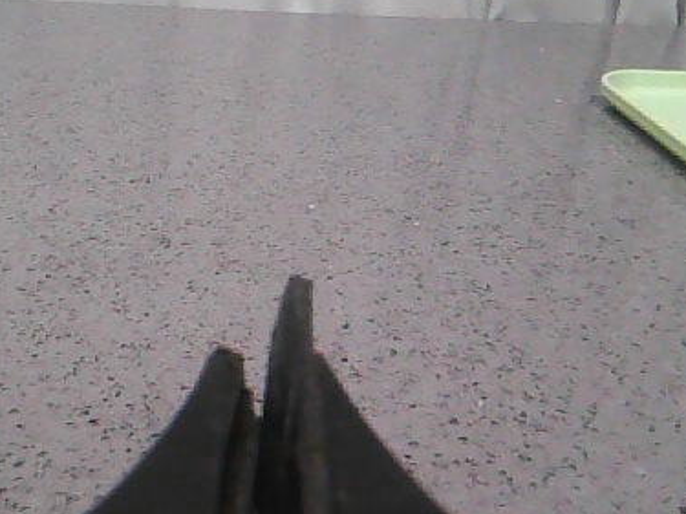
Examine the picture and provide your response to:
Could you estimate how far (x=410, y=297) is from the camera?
1.051ft

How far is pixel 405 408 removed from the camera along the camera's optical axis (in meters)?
0.26

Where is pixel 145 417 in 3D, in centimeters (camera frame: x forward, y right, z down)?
(24.8, -5.5, 4.5)

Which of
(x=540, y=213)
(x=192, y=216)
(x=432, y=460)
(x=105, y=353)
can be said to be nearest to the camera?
(x=432, y=460)

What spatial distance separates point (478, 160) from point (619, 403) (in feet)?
0.65

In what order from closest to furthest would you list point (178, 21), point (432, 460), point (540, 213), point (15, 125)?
1. point (432, 460)
2. point (540, 213)
3. point (15, 125)
4. point (178, 21)

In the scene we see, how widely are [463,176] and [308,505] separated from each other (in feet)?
1.18

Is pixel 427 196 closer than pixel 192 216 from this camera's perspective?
No

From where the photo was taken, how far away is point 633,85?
57.4 cm

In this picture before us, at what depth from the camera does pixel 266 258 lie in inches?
13.33

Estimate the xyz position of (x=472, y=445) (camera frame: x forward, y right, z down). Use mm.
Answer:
(251, 35, 51)

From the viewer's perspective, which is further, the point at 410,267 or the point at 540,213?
the point at 540,213

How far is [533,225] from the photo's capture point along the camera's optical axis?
385 millimetres

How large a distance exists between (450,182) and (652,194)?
92 mm

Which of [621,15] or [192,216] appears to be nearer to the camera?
[192,216]

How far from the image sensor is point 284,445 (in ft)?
0.34

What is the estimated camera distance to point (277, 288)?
12.58 inches

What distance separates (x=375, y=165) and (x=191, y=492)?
0.36 meters

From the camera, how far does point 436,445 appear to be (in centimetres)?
24.9

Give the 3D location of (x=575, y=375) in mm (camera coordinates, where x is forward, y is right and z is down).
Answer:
(286, 71, 36)

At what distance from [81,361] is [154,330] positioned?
0.03 metres

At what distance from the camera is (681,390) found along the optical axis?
0.28 metres

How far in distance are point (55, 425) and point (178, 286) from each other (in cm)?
8.3
